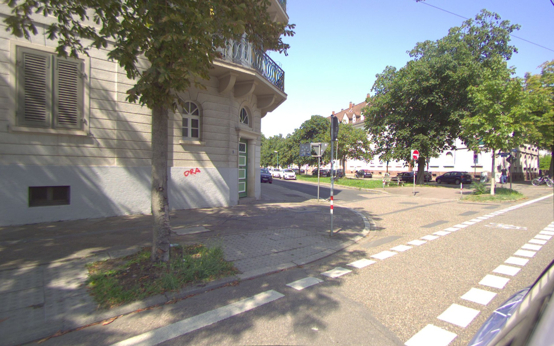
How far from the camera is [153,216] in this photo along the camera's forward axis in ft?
25.3

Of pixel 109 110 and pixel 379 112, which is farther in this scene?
pixel 379 112

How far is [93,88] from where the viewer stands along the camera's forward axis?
7207 millimetres

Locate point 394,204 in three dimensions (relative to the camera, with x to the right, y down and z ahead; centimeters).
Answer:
(533, 149, 1260)

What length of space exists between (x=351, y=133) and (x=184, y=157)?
2889 cm

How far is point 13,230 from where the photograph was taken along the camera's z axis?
5.90 metres

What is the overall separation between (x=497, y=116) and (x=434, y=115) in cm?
811

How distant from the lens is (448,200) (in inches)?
563

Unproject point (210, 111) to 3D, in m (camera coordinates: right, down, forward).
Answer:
(-2.08, -1.87, 9.55)

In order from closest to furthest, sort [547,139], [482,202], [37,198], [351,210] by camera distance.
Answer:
[37,198] → [351,210] → [482,202] → [547,139]

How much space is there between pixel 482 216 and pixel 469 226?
7.65 ft

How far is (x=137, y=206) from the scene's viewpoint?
787 centimetres

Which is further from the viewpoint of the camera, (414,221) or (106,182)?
(414,221)

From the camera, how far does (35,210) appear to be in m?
6.48

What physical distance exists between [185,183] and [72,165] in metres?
3.00

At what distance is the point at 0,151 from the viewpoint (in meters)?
6.14

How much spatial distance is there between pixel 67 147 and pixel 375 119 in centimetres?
2558

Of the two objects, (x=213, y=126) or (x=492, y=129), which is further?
(x=492, y=129)

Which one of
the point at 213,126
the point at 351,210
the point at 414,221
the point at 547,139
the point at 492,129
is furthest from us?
the point at 547,139

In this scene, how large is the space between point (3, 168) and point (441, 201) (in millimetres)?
15622

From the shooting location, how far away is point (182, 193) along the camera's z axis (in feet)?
29.3

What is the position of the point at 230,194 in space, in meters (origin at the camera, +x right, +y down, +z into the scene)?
(-1.52, 0.84, 10.04)

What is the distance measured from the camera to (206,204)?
947cm
